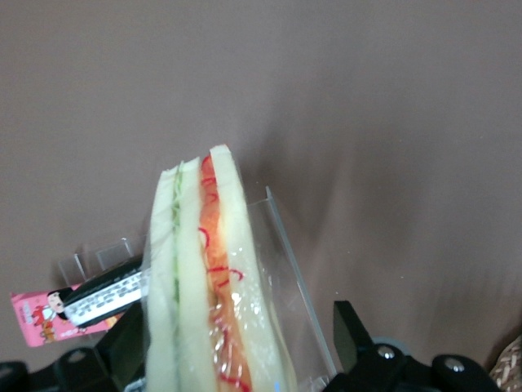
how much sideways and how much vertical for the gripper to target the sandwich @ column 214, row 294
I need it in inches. Left by 0.5 inches / up by 0.6 inches.
